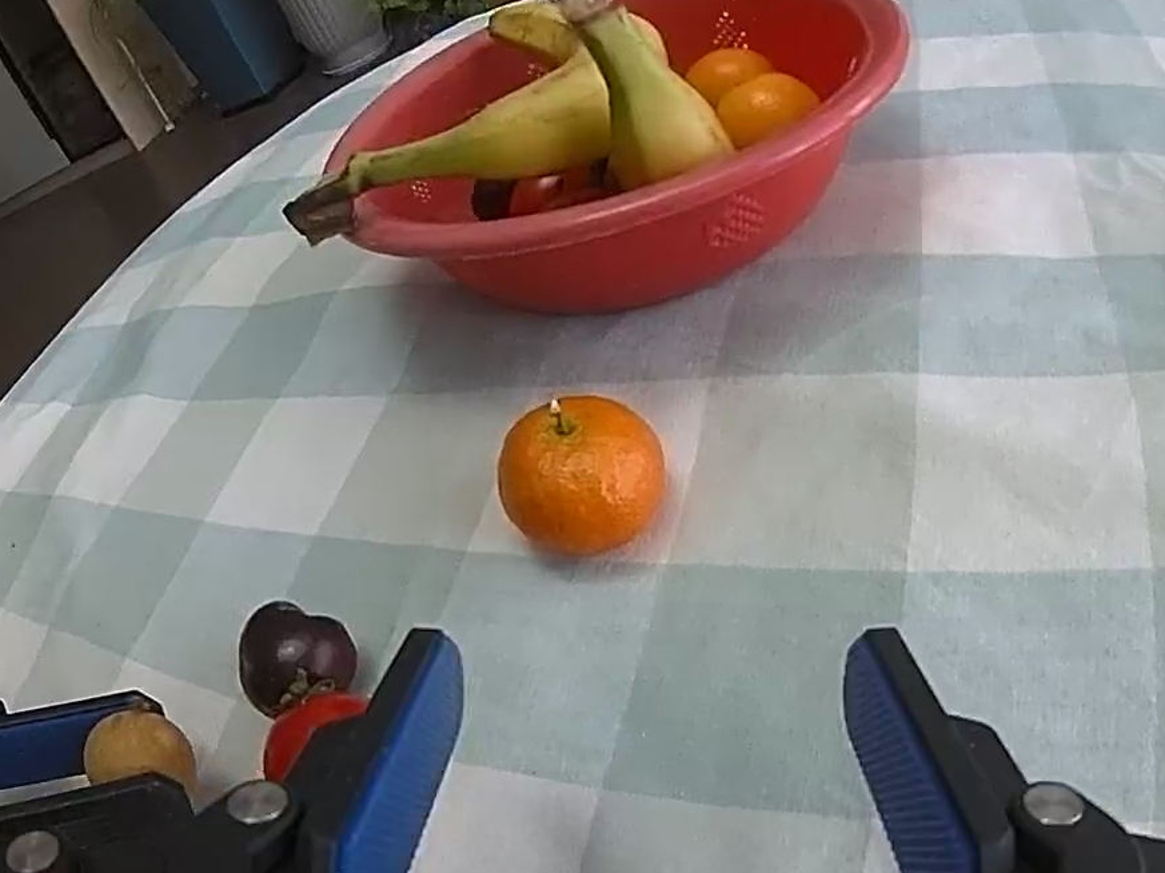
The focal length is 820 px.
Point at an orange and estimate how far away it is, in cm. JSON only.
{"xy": [581, 470], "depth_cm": 17.4}
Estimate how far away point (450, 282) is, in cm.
28.3
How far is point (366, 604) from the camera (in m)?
0.199
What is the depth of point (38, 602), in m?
0.238
